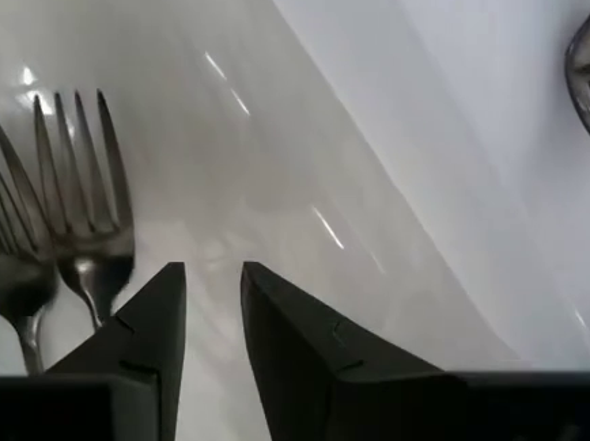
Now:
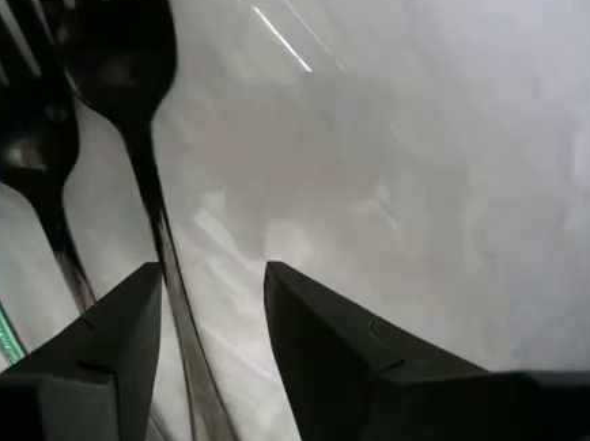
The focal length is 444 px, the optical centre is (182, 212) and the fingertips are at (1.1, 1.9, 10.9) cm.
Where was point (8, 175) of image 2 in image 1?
[1, 306]
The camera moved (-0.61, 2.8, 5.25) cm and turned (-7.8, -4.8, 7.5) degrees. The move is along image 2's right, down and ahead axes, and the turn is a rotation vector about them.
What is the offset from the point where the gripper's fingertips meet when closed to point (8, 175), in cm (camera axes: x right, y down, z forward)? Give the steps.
Same point in image 1: (1, 306)
Lens distortion: small
Without the rotation = (1, 306) rotated by (7.8, 4.8, -7.5) degrees = (56, 262)
Parallax in y = 262 − 175 = 87 px
Pixels from centre = 262 − 212 = 50 px
Depth = (focal length × move down − pixels from centre × move ahead) ÷ parallax = (444 × 2.8 − 50 × 5.25) ÷ 87 = (1243.2 − 262.5) ÷ 87 = 980.7 ÷ 87 = 11.3 cm
Right of the camera = (x − centre x) × depth ÷ focal length = (8 − 182) × 11.3 ÷ 444 = -4.4 cm
Down from the camera = (y − centre y) × depth ÷ focal length = (175 − 212) × 11.3 ÷ 444 = -0.9 cm
From the fingertips = (right, down, depth) − fingertips = (-4.4, -0.9, 11.3) − (1.1, 1.9, 10.9) = (-5.5, -2.8, 0.4) cm
Would the fingertips close on that exact spot? no
